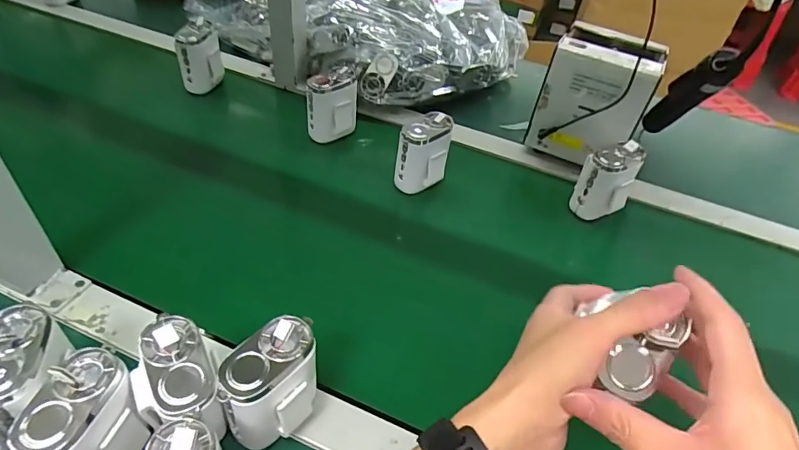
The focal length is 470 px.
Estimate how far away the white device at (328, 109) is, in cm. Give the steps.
Endpoints: (332, 67), (332, 142)
True span ≈ 9.8 cm
Apparent span = 142 − 67 = 75 px
Depth = focal length × true span / apparent span = 470 × 9.8 / 75 = 61.4 cm
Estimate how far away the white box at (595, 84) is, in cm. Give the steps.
Endpoints: (621, 32), (575, 164)
True span ≈ 18.5 cm
Apparent span = √((621 − 575)² + (164 − 32)²) = 140 px
Depth = focal length × true span / apparent span = 470 × 18.5 / 140 = 62.1 cm
